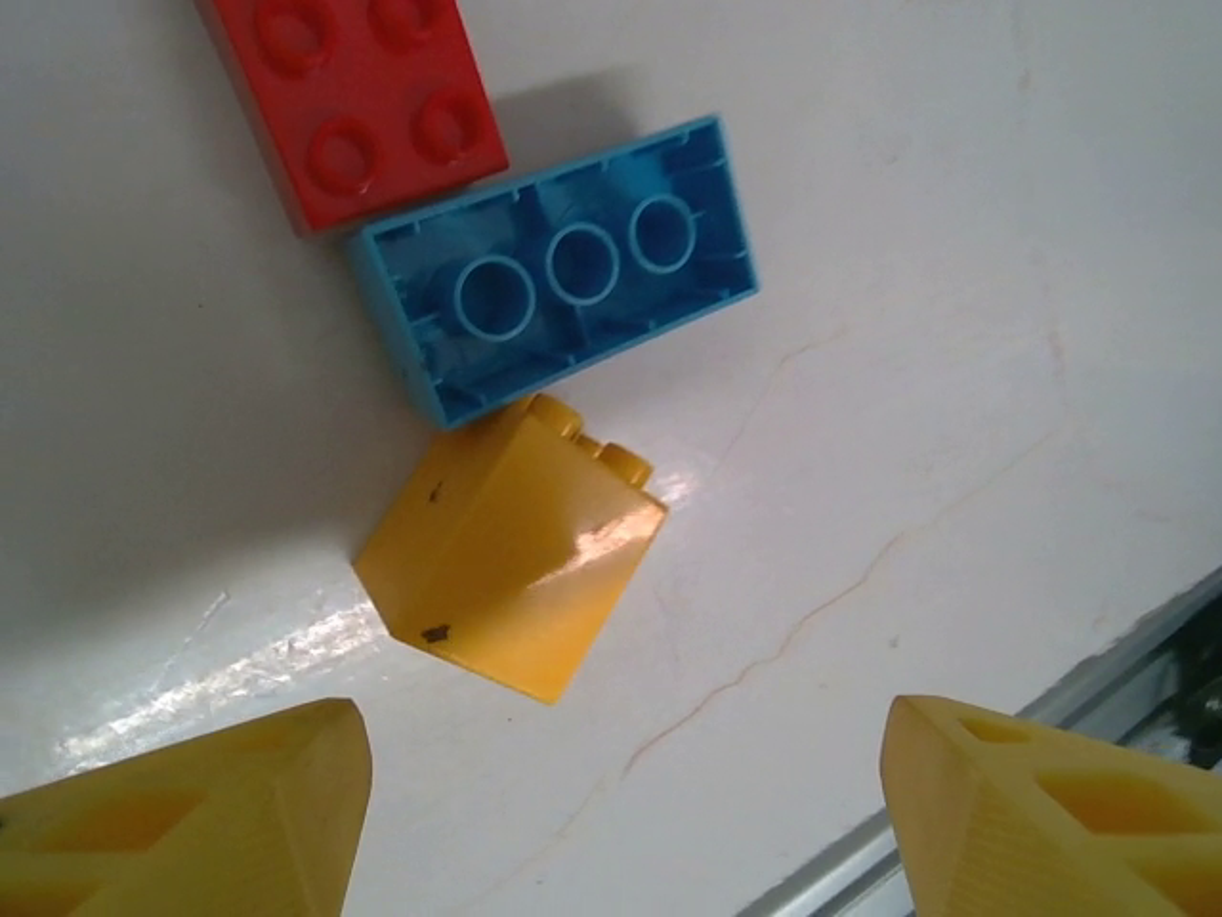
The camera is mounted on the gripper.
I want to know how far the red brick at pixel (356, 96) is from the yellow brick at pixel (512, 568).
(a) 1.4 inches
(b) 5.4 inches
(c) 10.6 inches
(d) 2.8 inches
d
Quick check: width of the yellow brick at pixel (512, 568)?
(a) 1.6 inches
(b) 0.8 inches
a
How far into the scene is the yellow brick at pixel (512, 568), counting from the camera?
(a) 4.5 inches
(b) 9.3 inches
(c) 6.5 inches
a
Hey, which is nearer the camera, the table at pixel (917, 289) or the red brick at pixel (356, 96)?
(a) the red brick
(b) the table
a
